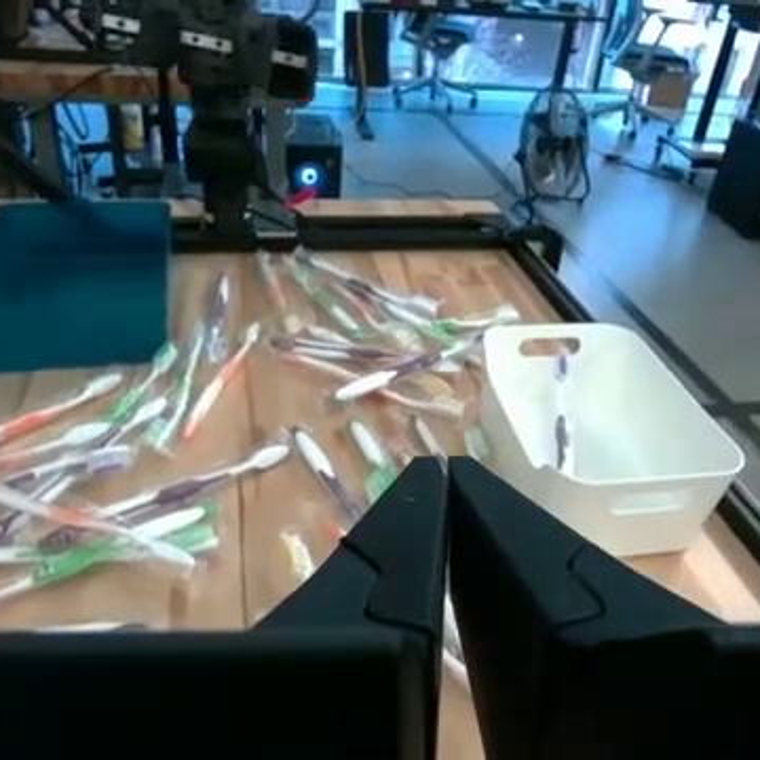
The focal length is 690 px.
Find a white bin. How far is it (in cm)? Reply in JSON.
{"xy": [638, 495], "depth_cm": 43.6}
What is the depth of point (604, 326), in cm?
58.5
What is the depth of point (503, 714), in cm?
7.6
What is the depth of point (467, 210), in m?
0.988
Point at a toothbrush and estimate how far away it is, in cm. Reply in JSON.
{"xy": [32, 421], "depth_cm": 54.6}
